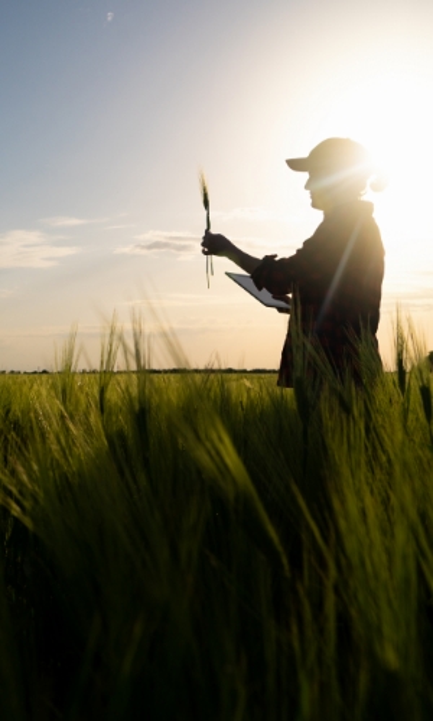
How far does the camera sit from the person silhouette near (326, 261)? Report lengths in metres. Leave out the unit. 3.49
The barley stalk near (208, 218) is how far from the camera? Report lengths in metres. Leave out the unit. 3.74
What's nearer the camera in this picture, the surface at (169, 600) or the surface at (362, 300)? surface at (169, 600)
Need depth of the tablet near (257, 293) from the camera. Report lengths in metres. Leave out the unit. 3.64
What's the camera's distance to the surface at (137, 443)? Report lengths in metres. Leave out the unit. 2.21
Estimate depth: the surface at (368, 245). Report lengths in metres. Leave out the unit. 3.54
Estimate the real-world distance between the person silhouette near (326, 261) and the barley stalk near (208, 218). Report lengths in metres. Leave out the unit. 0.49
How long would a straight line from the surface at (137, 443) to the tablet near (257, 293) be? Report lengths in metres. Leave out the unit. 1.51
